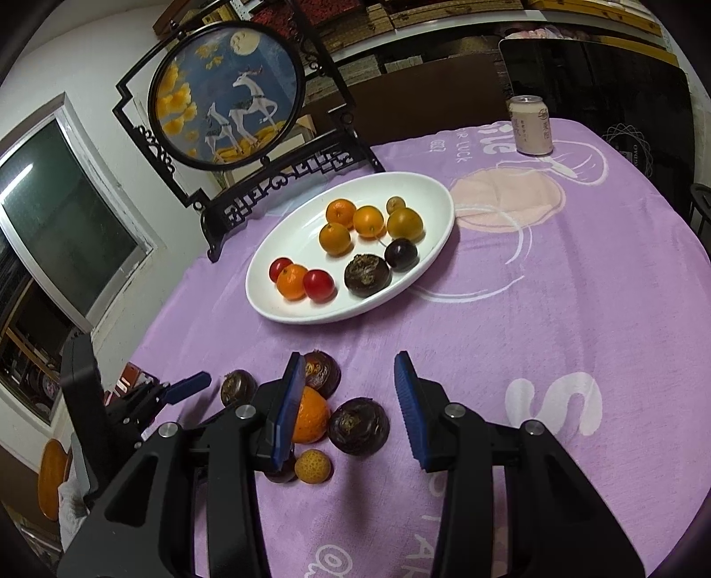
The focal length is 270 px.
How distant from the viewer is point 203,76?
0.322 meters

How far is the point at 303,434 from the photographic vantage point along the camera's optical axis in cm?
16.7

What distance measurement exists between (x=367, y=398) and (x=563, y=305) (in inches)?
6.50

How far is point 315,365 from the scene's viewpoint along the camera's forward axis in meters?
0.209

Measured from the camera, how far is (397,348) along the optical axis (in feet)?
0.693

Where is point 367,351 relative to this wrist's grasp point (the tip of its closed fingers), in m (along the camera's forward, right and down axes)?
(0.092, 0.012, 0.014)

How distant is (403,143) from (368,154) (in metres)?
0.129

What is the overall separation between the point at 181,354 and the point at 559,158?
2.072 feet

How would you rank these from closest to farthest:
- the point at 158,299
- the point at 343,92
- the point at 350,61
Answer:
the point at 343,92, the point at 350,61, the point at 158,299

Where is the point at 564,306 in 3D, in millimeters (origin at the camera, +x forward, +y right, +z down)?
(164, 163, 12)

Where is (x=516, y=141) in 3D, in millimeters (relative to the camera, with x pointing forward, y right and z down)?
(329, 261, -236)

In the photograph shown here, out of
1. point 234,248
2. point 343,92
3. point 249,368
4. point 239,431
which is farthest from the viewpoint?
point 234,248

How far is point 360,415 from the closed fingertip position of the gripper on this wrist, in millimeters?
59

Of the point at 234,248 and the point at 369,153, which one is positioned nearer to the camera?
the point at 369,153

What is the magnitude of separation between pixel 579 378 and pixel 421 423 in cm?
13.9

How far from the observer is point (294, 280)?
0.915 feet

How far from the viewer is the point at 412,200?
32.6 centimetres

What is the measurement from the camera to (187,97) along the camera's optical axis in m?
0.339

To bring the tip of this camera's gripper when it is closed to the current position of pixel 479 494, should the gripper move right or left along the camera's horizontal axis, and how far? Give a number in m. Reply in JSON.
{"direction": "right", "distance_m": 0.028}

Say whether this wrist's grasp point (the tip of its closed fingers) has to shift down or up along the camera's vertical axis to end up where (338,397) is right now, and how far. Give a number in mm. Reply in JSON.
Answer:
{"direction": "down", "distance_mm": 47}

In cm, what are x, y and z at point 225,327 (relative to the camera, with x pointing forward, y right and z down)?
(33.1, -16.7, 4.9)

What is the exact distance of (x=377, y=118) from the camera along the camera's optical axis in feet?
3.261

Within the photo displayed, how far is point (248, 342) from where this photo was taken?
0.953ft

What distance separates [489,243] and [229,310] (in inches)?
13.04

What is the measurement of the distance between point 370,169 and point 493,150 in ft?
0.767

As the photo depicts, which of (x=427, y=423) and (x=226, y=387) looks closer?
(x=427, y=423)

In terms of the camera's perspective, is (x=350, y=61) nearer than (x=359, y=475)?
No
